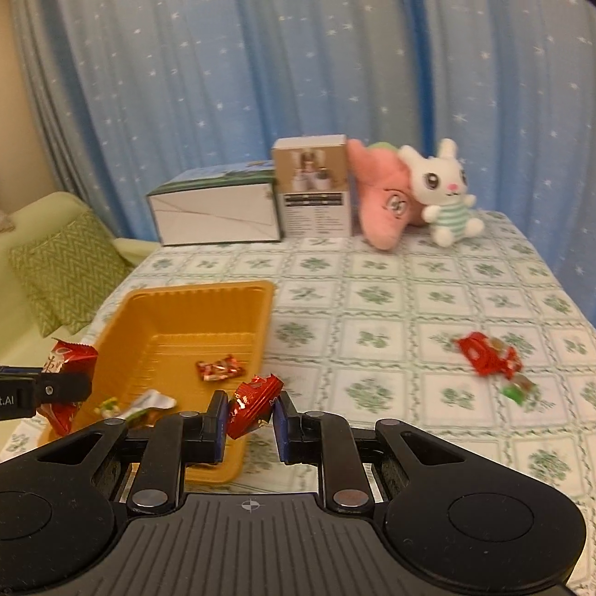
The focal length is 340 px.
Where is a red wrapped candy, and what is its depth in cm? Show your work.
Pixel: (219, 369)
Edges: (199, 374), (240, 364)
Span in pixels = sqrt((240 - 199)^2 + (374 - 364)^2) = 42 px
Physical span: about 4.9 cm
Depth = focal length * physical span / span in pixels = 340 * 4.9 / 42 = 39.7 cm
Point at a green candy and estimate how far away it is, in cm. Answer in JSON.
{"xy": [519, 392], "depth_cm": 28.2}
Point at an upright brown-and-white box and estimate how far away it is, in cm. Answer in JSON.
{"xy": [312, 188], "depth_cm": 59.7}
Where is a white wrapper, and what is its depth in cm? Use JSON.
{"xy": [149, 404], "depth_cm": 36.9}
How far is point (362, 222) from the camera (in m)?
0.588
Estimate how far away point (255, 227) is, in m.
0.657
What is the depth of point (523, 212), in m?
0.632
